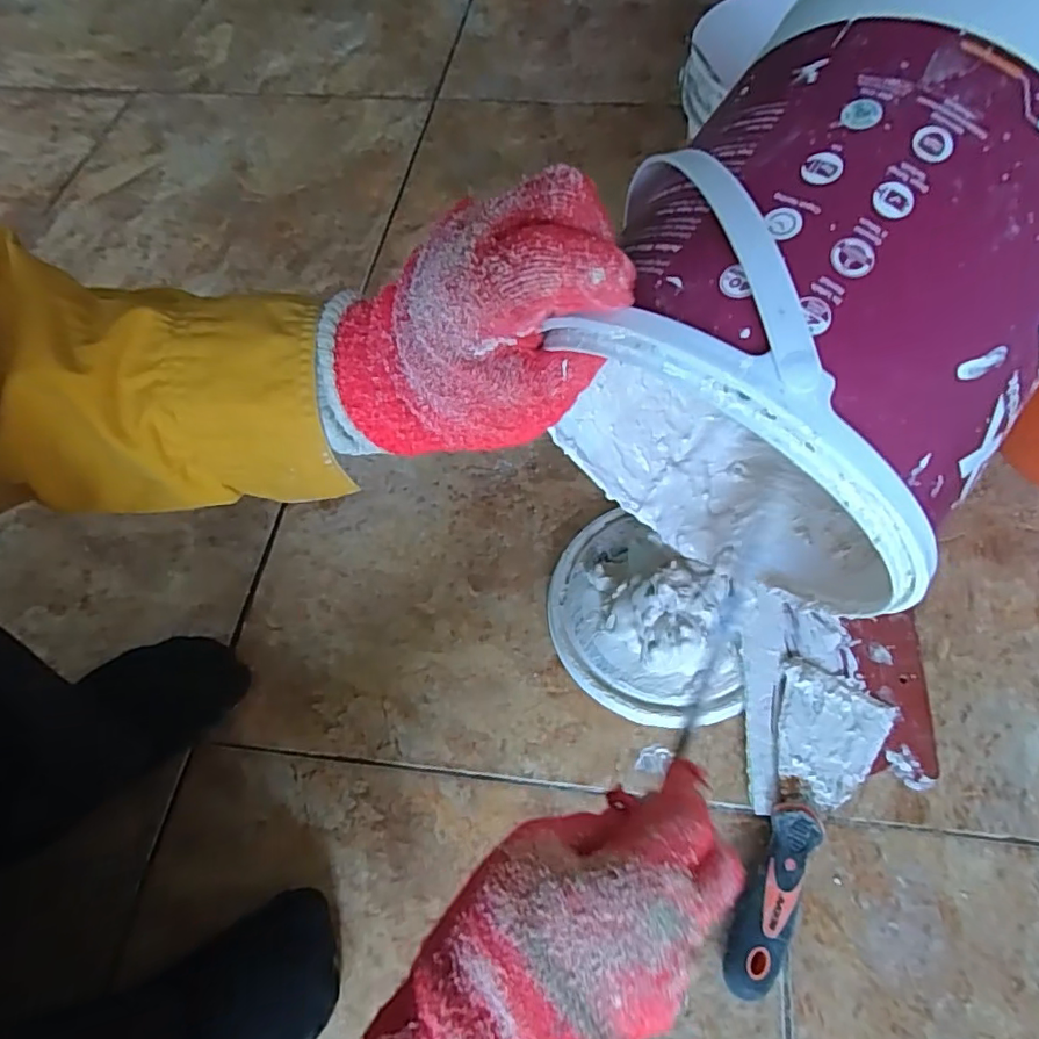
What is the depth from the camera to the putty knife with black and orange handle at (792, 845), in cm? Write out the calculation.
Edges: (859, 685), (724, 981)
Physical size parallel to the image plane ≈ 20.3 cm
Size in pixels = √((859 − 724)² + (981 − 685)²) = 325 px
Focal length ≈ 650 px
Distance = focal length × physical size ÷ size in pixels = 650 × 20.3 ÷ 325 = 40.6 cm
